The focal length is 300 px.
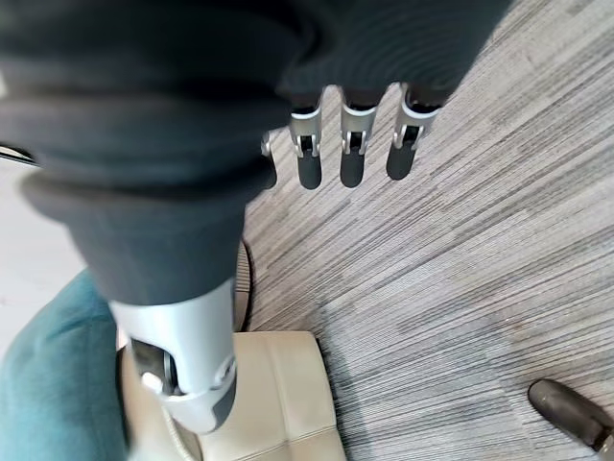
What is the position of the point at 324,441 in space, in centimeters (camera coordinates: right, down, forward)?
(6.9, 42.8, 66.3)

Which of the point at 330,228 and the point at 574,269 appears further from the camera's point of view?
the point at 330,228

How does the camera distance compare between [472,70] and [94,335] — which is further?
[472,70]

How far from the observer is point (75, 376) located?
427 mm

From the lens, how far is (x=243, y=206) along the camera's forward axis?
0.07m

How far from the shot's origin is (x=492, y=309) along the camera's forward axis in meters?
0.60

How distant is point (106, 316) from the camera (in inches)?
19.94

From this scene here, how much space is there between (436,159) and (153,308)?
78.4cm

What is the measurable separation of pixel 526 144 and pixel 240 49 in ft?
2.47

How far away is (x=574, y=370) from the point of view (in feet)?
1.65

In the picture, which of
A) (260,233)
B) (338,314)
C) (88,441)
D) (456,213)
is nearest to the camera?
(88,441)

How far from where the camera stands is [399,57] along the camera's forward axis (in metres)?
0.07

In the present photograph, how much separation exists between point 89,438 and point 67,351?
0.12 meters

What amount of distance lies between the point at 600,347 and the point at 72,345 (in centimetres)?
83.0

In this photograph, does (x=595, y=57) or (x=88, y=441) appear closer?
(x=88, y=441)

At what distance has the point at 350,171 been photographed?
0.18m

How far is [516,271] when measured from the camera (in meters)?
0.58

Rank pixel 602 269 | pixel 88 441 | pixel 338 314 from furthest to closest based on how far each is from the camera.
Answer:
pixel 338 314 → pixel 602 269 → pixel 88 441

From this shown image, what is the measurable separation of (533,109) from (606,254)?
0.31 m

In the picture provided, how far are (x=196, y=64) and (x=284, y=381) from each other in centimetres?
70.4

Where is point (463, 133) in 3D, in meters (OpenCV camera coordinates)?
(0.388, -0.256, 0.689)

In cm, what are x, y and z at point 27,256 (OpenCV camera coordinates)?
(-107.3, 4.5, 121.5)

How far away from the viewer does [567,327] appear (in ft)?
1.71
